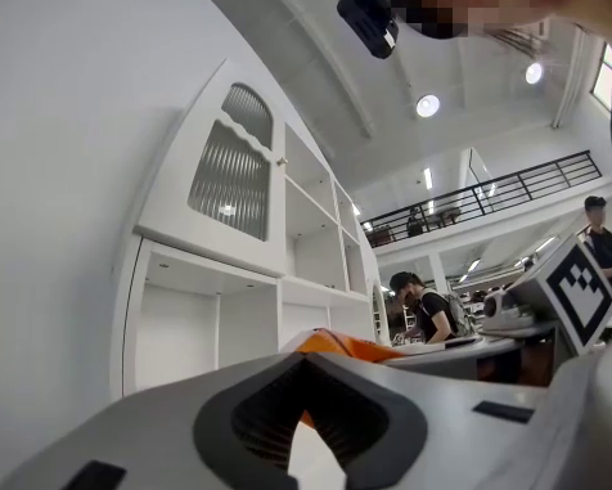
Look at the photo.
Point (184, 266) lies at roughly 0.282 m from the camera.
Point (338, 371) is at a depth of 0.080 m.
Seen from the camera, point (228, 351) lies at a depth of 0.415 m.
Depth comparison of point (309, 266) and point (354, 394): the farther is point (309, 266).
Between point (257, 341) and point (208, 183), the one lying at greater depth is point (257, 341).
